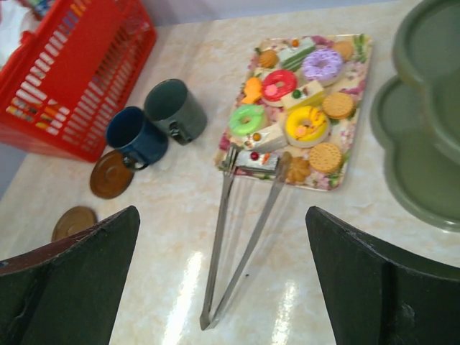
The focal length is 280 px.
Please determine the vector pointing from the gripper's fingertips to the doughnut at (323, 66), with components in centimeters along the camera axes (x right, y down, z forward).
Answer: (15.7, -19.8, 30.9)
